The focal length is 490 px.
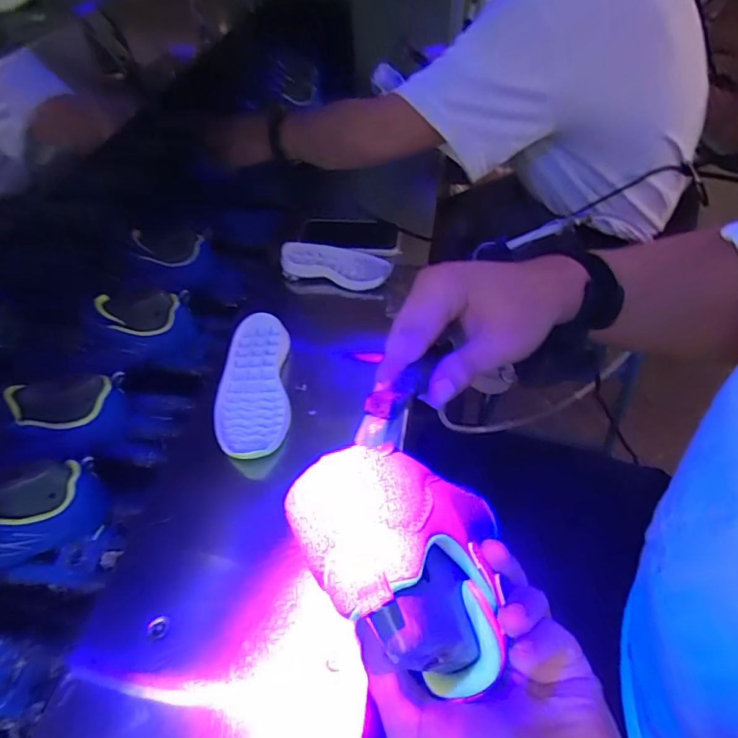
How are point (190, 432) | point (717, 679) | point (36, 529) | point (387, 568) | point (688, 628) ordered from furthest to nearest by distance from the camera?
1. point (190, 432)
2. point (36, 529)
3. point (688, 628)
4. point (717, 679)
5. point (387, 568)

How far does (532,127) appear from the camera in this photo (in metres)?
0.608

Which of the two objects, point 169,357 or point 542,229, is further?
point 169,357

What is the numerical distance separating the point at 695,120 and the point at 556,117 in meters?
0.259

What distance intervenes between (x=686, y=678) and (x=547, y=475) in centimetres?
35.1

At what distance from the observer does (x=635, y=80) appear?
633mm

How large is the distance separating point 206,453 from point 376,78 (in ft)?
3.195

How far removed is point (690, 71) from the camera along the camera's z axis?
26.27 inches

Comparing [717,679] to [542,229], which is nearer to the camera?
[717,679]

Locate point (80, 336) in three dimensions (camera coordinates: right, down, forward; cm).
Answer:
(-35.7, -4.0, 60.6)

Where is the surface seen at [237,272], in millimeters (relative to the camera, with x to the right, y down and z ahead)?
(-217, -159, 806)

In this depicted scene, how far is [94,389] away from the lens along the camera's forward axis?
541 millimetres

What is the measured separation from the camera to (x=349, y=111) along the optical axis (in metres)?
0.612

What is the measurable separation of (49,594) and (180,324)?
1.111 feet

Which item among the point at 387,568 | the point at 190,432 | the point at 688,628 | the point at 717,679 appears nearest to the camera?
the point at 387,568

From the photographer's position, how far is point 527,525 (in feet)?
2.039

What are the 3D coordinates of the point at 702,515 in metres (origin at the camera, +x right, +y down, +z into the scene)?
(0.201, 0.089, 0.296)

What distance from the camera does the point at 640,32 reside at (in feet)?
1.969

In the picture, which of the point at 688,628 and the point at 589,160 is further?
the point at 589,160

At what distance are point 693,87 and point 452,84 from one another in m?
0.379

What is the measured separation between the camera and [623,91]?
0.631 meters

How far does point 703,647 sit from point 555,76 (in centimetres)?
57.8

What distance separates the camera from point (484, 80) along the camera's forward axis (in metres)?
0.563
